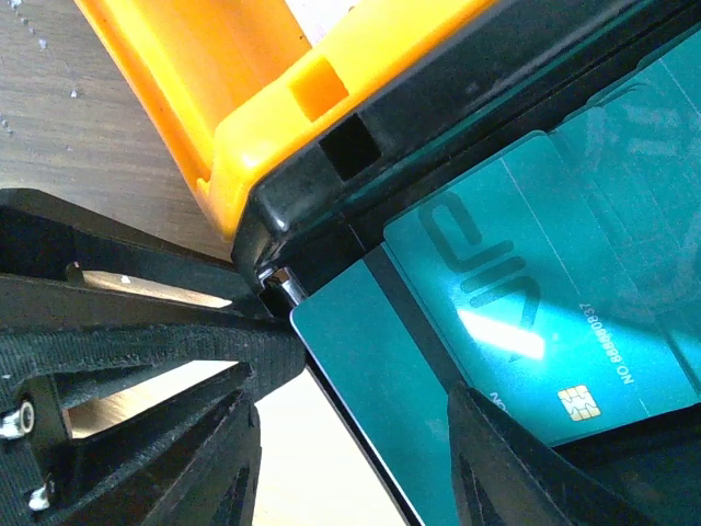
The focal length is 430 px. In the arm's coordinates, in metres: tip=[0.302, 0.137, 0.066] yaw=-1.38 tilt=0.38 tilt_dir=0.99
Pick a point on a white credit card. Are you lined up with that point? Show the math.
White credit card: at (318, 16)
Where the gripper would land: (367, 386)
Gap right in the picture: about -0.022 m
Gap up in the picture: about 0.097 m
Picture right, in the arm's axes = (cos(yaw), sin(yaw)) = (cos(-1.38), sin(-1.38)) = (0.190, -0.982)
Picture up, in the arm's axes = (-sin(yaw), cos(yaw)) = (0.982, 0.190)
Move = gap right * picture right + gap up * picture up = -0.022 * (0.190, -0.982) + 0.097 * (0.982, 0.190) = (0.091, 0.040) m
New position = tip + move = (0.302, 0.137) + (0.091, 0.040) = (0.393, 0.177) m
Distance to move = sqrt(0.091^2 + 0.040^2) = 0.099 m
Lined up (within 0.02 m)? 0.099 >= 0.02, so no
